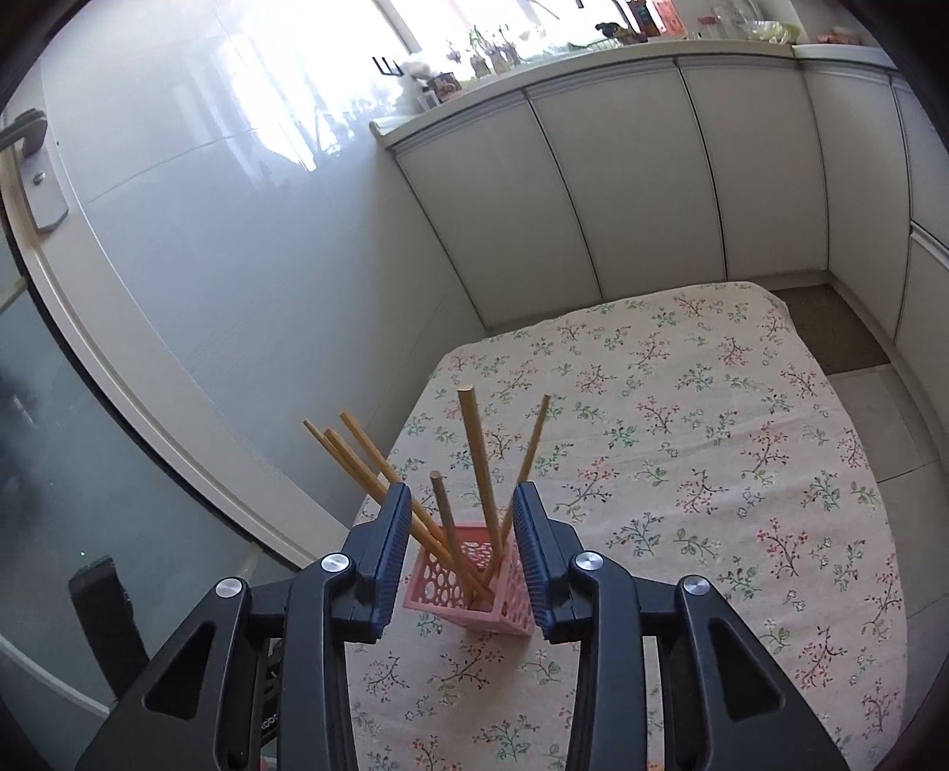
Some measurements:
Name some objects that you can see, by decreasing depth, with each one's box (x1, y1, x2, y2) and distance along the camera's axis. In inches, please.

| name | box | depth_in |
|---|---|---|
| white cabinet | [396, 94, 601, 328] | 33.1 |
| white cabinet | [528, 60, 725, 300] | 26.1 |
| pink plastic basket | [403, 525, 535, 636] | 10.7 |
| wooden chopstick | [304, 420, 495, 605] | 9.6 |
| wooden chopstick | [457, 386, 504, 559] | 6.8 |

